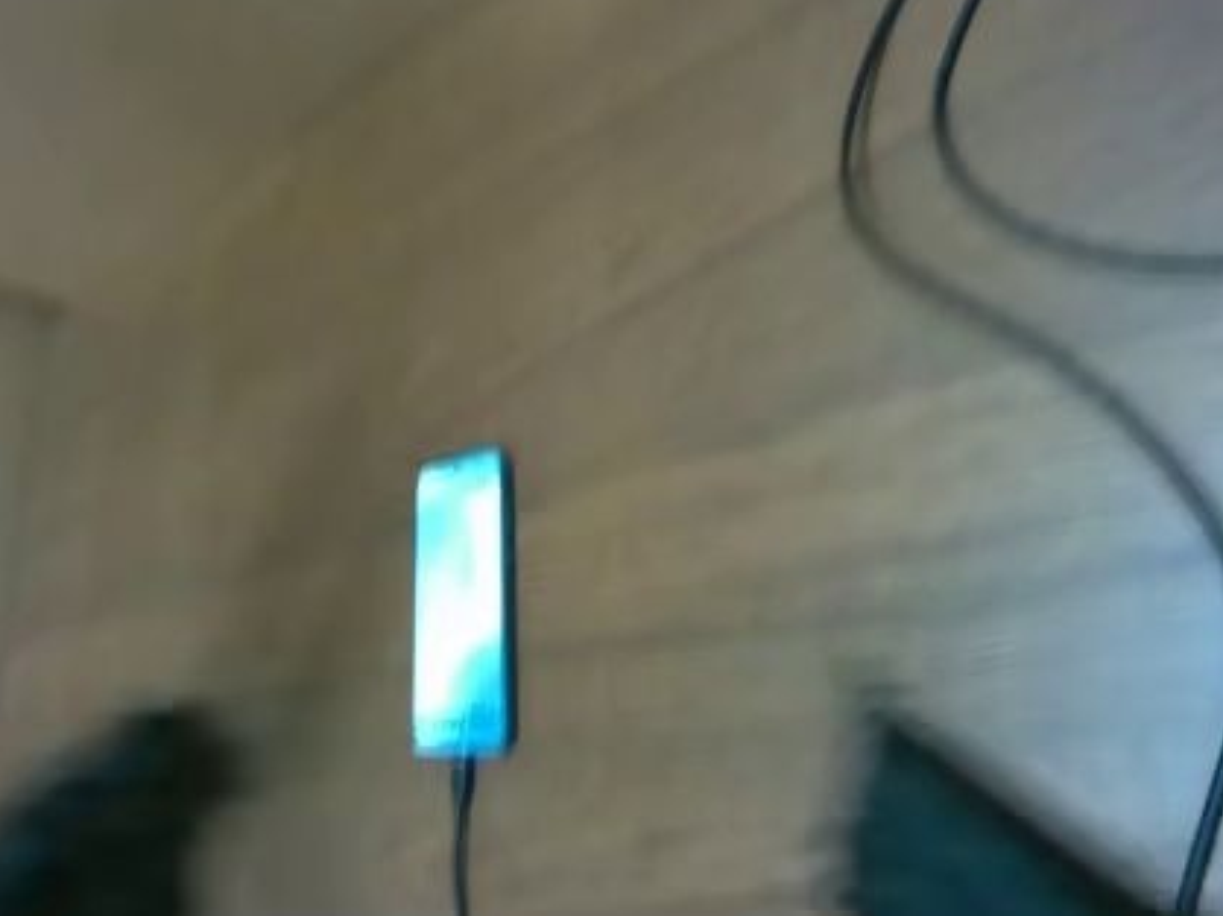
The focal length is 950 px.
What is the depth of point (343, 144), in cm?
73.8
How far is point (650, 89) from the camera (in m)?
0.52
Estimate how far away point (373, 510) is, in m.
0.60
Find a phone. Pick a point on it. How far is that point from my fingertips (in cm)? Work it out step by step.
Where the fingertips would meet: pixel (537, 751), depth ≈ 9.5 cm
Phone: pixel (460, 598), depth ≈ 52.2 cm
Ahead = object depth − fingertip depth = 52.2 − 9.5 = 42.7 cm
Right of the fingertips ≈ -4.3 cm
Down from the fingertips ≈ 7.3 cm
Total distance = √(ahead² + right² + down²) = √(42.7² + (-4.3)² + 7.3²) = 43.5 cm
